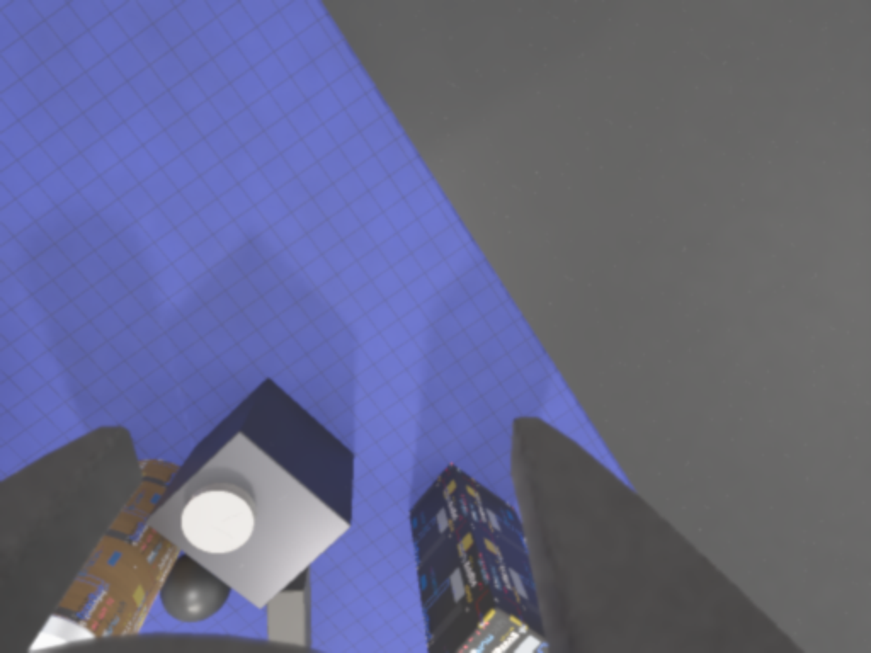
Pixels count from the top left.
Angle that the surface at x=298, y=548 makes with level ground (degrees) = 0
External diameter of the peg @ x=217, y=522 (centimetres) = 3
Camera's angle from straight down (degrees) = 15
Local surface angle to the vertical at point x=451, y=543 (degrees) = 0
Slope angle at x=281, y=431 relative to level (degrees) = 90
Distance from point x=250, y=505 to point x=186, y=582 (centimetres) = 10
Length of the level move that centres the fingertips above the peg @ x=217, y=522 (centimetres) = 11
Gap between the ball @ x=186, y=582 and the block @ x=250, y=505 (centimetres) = 3
